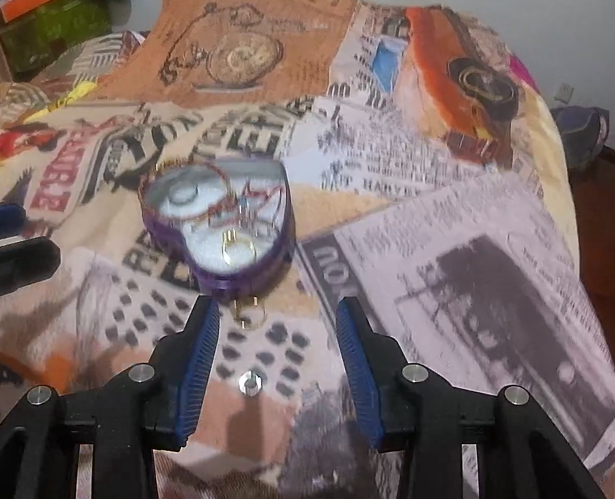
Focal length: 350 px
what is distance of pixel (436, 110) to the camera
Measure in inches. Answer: 19 in
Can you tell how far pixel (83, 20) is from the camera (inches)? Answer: 44 in
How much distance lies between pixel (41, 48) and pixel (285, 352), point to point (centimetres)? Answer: 171 cm
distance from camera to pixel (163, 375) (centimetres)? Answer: 8 cm
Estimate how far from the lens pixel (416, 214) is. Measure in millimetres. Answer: 252 mm
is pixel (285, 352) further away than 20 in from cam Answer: no
